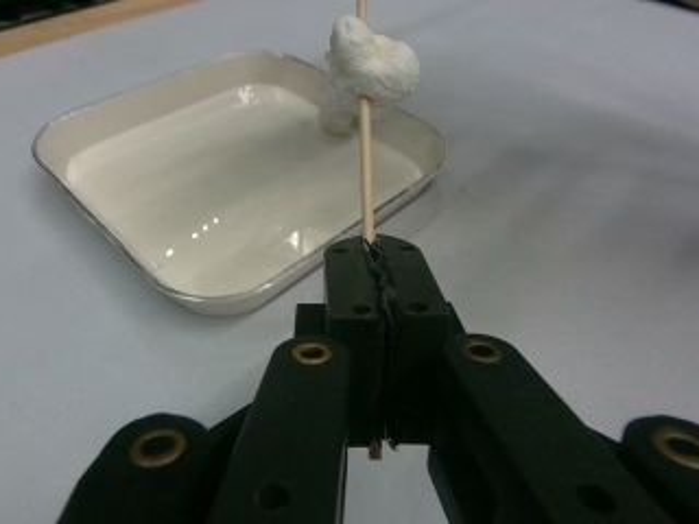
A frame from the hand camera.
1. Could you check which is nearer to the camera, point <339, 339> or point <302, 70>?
Point <339, 339>
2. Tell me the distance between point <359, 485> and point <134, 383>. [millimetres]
Approximately 80 mm
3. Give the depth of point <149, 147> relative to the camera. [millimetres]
Approximately 237 mm
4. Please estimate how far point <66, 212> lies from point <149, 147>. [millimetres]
Approximately 54 mm
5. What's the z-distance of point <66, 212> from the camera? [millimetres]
Approximately 205 mm
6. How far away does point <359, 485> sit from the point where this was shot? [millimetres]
Approximately 137 mm
